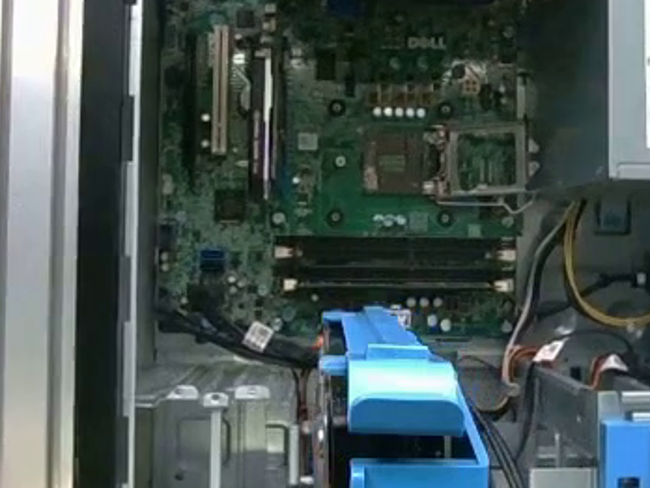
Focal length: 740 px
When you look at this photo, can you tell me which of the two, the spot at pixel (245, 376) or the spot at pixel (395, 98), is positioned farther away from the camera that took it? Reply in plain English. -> My answer is the spot at pixel (395, 98).
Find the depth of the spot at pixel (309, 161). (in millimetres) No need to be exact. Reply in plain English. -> About 506 millimetres from the camera.
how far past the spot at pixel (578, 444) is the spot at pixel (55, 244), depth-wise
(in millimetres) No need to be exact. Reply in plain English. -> The spot at pixel (55, 244) sits 134 millimetres further back.
